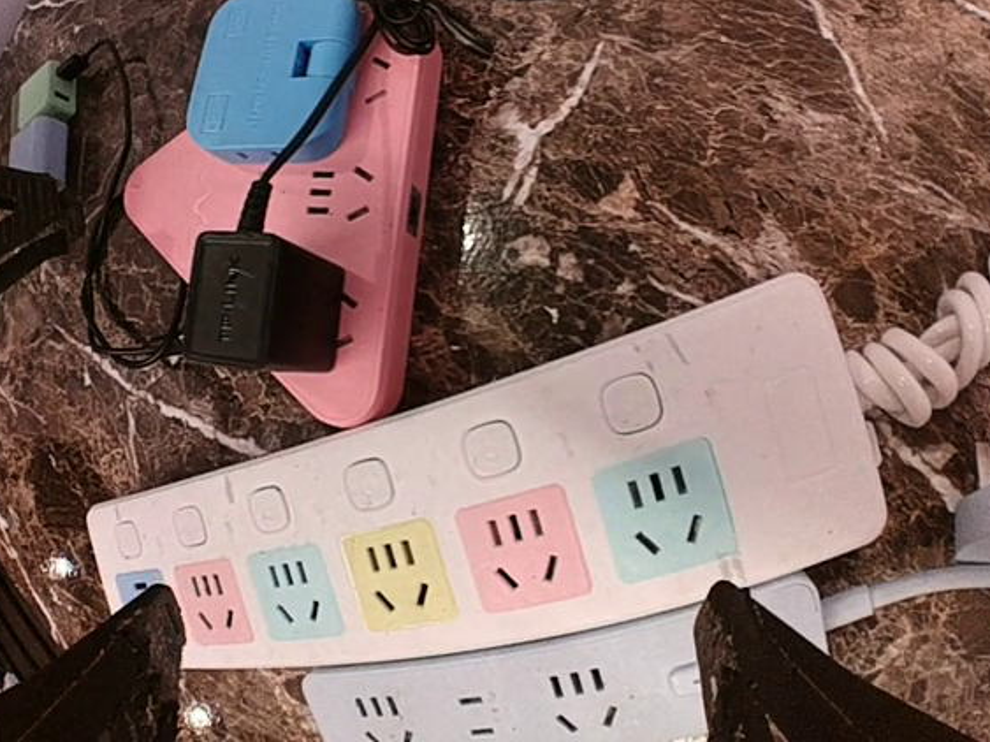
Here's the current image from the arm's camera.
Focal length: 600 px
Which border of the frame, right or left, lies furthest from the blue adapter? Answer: right
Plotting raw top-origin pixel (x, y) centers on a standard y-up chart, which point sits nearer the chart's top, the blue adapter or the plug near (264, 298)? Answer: the plug
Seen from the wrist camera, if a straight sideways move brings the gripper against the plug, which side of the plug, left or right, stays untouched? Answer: left
